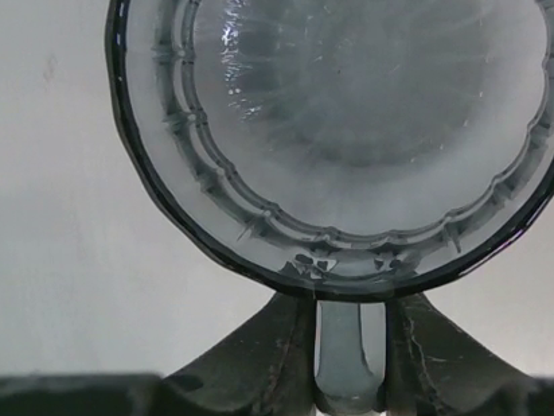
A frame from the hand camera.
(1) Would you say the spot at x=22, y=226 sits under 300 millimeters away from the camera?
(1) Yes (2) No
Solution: 1
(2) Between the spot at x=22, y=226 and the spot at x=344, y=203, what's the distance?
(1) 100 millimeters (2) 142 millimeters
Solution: 2
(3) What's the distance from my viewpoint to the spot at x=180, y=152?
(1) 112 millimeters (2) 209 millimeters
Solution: 1
